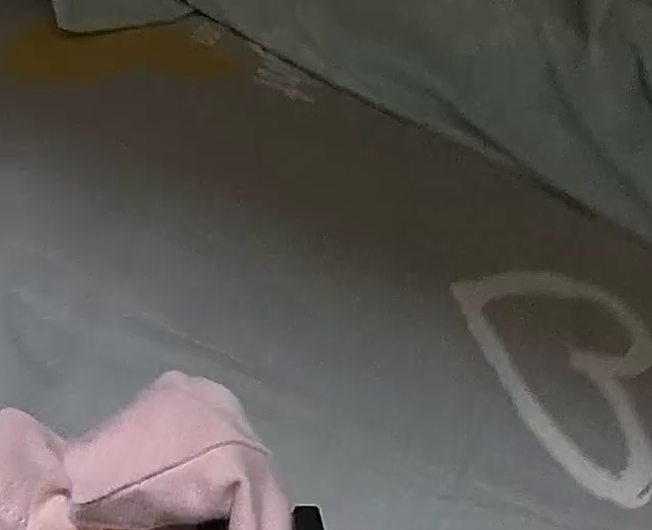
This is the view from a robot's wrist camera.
viewer distance to point (463, 7) (centimetres) ... 40
distance from camera to point (413, 518) (centimetres) ... 16
point (463, 7)–point (613, 496) distance (centimetres) ... 33
camera distance difference point (223, 55) vs point (476, 358) (centimetres) ... 13
